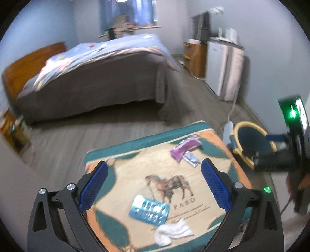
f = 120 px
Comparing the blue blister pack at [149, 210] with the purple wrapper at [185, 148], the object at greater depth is the purple wrapper.
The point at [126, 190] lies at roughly 30.8 centimeters from the camera.
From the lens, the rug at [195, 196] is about 28.4 centimeters away.
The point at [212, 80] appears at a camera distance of 108.6 centimeters.
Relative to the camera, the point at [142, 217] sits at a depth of 24.5 centimeters.
